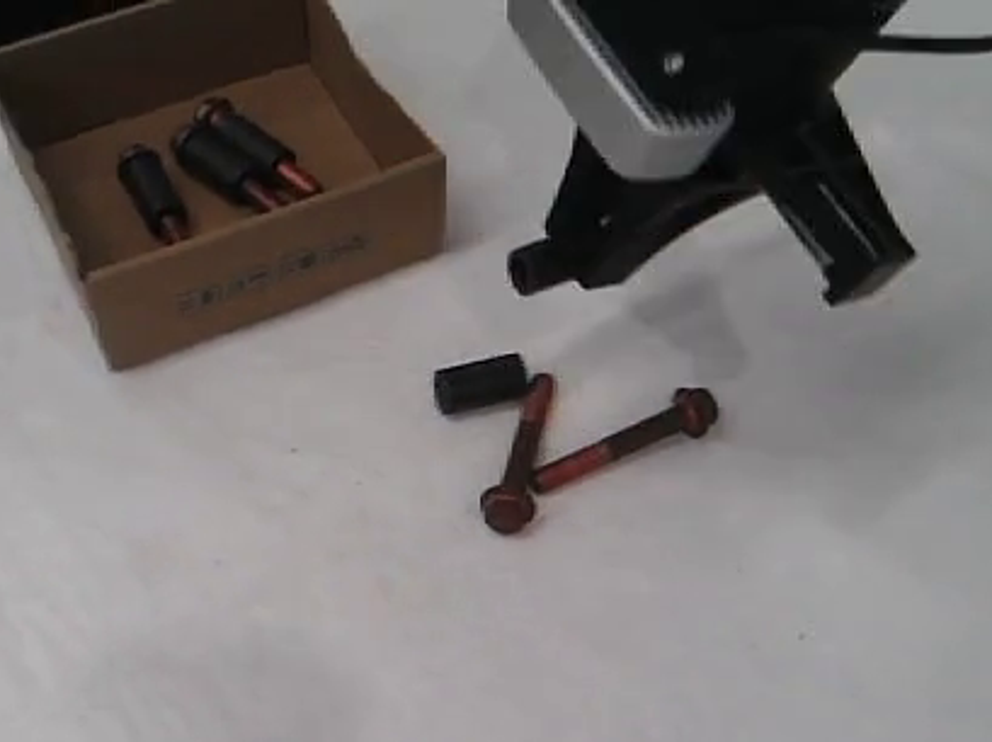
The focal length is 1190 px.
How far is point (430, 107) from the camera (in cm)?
55.0
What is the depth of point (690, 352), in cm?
46.7
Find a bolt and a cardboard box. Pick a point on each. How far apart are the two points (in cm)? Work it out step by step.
Bolt: pixel (692, 413), depth: about 43.7 cm
Cardboard box: pixel (110, 83), depth: about 53.6 cm
Offset across the image: about 27.9 cm
Depth offset = 53.6 - 43.7 = 9.9 cm
Total distance = sqrt(offset across the image^2 + depth offset^2) = sqrt(27.9^2 + 9.9^2) = 29.6 cm
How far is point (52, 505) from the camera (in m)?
0.44
